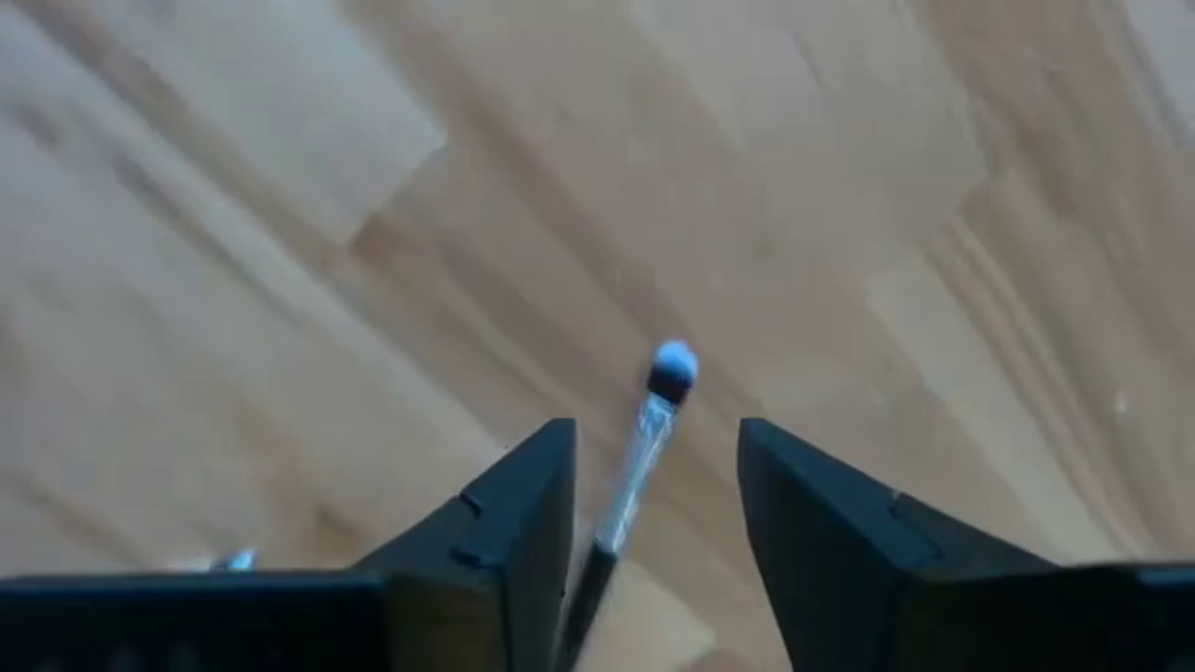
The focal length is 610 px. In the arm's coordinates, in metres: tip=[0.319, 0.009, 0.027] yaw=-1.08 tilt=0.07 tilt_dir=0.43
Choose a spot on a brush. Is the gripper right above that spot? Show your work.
Brush: pixel (643, 439)
Where the gripper would land: (650, 377)
Offset right in the picture ~ -0.001 m
Offset up in the picture ~ -0.015 m
Picture right, in the arm's axes = (cos(yaw), sin(yaw)) = (cos(-1.08), sin(-1.08)) = (0.471, -0.882)
Picture up, in the arm's axes = (-sin(yaw), cos(yaw)) = (0.882, 0.471)
Move = offset right * picture right + offset up * picture up = -0.001 * (0.471, -0.882) + (-0.015) * (0.882, 0.471) = (-0.014, -0.006) m
Goal = tip + move = (0.319, 0.009) + (-0.014, -0.006) = (0.305, 0.003) m
Length of the move = sqrt((-0.014)**2 + (-0.006)**2) = 0.015 m
Lined up (within 0.02 m)? 0.015 < 0.02, so yes
